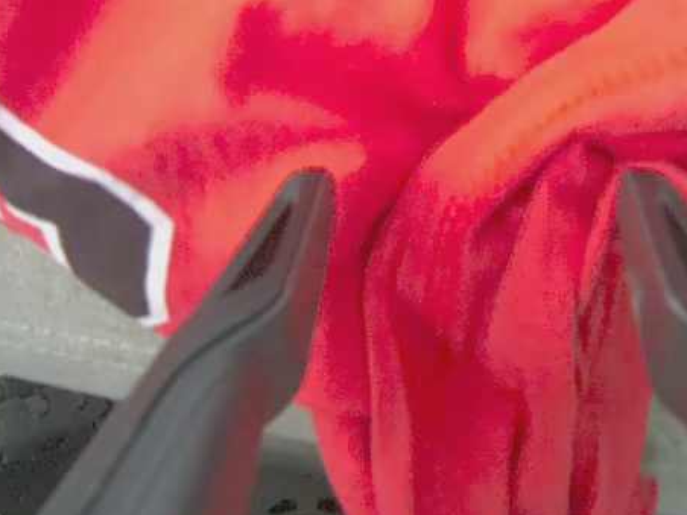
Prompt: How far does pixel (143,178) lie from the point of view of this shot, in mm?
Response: Approximately 140 millimeters

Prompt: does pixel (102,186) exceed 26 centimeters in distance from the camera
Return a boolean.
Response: False

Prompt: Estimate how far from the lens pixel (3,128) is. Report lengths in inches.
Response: Approximately 6.0 inches

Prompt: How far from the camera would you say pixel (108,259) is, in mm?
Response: Approximately 146 millimeters

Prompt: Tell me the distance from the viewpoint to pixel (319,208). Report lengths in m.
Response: Approximately 0.097 meters

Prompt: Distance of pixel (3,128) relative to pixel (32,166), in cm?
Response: Approximately 1.0 centimeters

